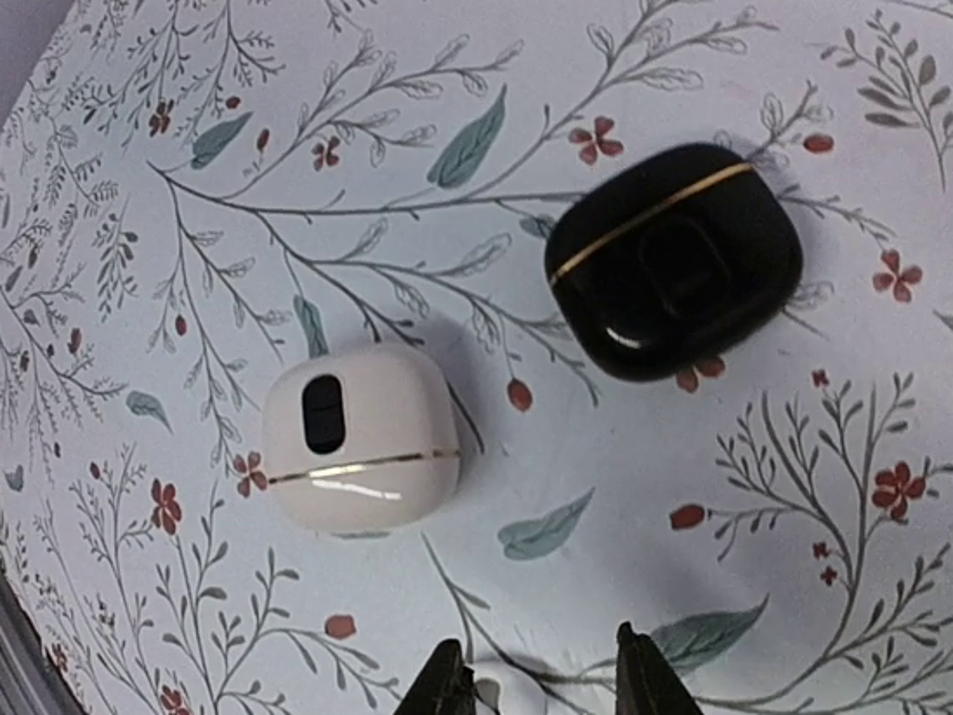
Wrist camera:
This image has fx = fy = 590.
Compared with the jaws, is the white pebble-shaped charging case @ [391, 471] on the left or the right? Left
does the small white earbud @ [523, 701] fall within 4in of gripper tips Yes
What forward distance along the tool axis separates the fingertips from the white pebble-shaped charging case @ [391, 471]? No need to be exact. 4cm
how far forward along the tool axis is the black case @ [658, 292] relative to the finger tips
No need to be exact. 5cm
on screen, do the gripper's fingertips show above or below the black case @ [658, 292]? Below
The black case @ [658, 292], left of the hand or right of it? Right
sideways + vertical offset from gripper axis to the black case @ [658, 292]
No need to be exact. Right: 2cm, then up: 5cm
